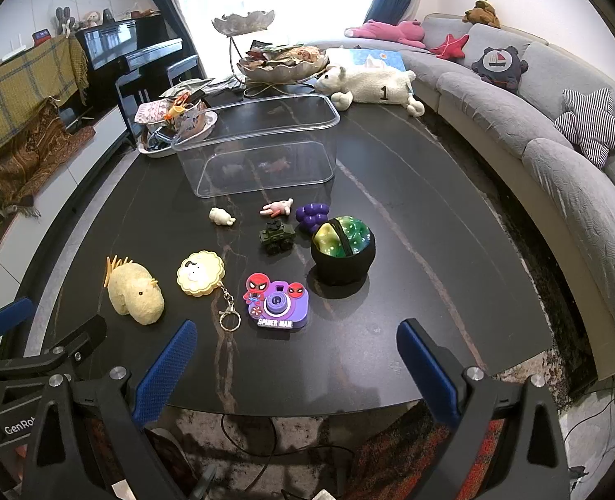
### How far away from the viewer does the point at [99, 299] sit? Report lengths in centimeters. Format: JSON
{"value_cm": 25.5}

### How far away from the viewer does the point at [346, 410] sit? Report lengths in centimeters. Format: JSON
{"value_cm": 18.2}

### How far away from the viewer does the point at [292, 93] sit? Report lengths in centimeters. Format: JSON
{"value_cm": 65.8}

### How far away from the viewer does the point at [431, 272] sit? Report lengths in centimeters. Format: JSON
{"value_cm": 26.1}

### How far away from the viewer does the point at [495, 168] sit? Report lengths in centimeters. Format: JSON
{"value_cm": 82.2}

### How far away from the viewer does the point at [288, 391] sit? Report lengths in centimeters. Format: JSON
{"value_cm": 19.5}

